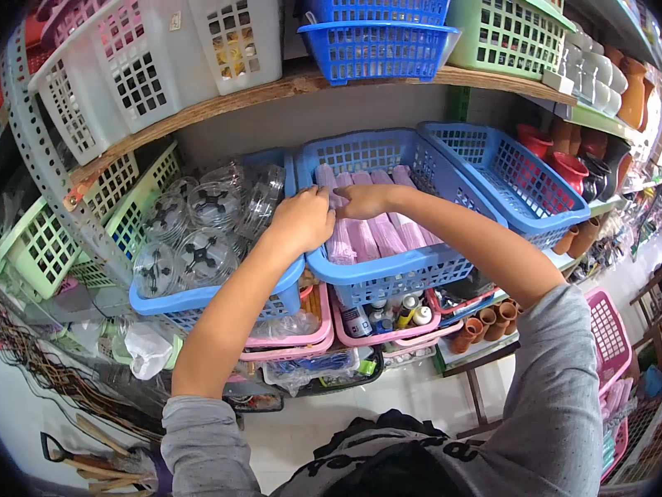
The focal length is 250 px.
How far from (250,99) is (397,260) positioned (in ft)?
0.825

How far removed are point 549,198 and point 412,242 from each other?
1.392 feet

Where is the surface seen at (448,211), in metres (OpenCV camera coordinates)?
(0.129, -0.041, 0.256)

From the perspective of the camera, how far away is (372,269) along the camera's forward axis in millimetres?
309

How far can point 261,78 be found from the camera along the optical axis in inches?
7.96

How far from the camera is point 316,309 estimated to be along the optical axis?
68.6 centimetres

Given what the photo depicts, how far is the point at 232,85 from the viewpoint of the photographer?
199mm

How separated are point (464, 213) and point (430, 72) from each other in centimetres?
15.0

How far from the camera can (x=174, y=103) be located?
19.6 cm

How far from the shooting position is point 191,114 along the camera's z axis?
211mm

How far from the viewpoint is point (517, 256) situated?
8.01 inches

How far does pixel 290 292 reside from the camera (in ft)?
1.296

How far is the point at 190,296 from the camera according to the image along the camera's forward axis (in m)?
0.301

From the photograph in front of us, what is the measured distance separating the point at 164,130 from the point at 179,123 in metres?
0.023

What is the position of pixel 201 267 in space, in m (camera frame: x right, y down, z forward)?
(-0.182, 0.027, 0.323)

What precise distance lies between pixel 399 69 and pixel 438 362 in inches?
54.04

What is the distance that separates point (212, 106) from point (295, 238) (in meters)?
0.175

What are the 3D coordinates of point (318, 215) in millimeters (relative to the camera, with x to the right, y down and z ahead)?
(-15, -41, 319)
